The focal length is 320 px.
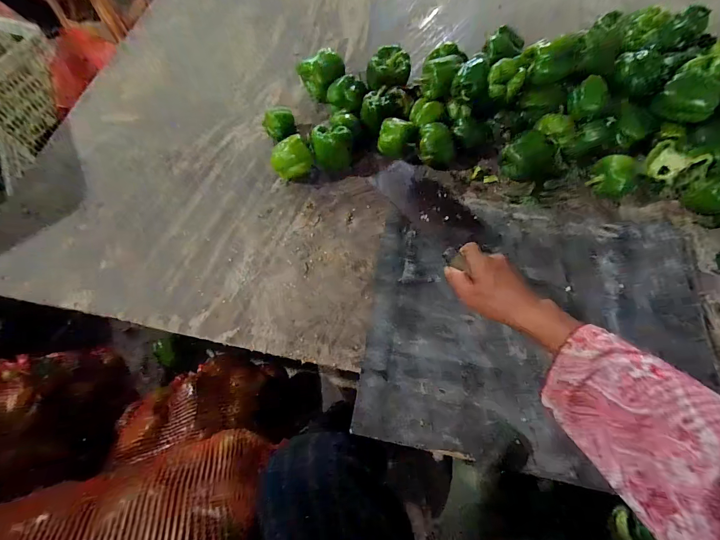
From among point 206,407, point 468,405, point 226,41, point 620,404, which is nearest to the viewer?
point 620,404

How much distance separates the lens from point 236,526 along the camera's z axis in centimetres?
34.5

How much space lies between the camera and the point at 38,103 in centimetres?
104.7

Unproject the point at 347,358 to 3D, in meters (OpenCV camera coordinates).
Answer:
(-0.018, 0.125, 0.458)

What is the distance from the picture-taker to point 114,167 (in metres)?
0.641

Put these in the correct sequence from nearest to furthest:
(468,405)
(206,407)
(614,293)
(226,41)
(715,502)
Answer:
1. (715,502)
2. (468,405)
3. (614,293)
4. (206,407)
5. (226,41)

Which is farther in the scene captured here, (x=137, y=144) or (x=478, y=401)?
(x=137, y=144)

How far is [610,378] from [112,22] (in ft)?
6.628

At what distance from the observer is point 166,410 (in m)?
0.552

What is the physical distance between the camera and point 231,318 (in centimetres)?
48.8

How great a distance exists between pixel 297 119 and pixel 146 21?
637mm

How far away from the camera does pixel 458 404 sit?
40.5 centimetres

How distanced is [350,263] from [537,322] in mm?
272

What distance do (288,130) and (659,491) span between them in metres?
0.666

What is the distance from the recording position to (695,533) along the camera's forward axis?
24.1 cm

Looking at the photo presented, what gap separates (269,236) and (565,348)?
1.456 feet

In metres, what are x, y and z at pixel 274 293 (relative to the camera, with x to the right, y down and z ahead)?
(-0.133, 0.037, 0.503)

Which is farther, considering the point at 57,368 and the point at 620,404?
the point at 57,368

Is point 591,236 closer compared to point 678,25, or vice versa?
point 591,236

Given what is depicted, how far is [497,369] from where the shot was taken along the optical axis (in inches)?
16.61

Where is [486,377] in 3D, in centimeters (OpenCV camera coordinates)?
(16.3, 13.9, 41.7)

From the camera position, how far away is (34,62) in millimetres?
1026

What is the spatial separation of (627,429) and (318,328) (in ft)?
1.169
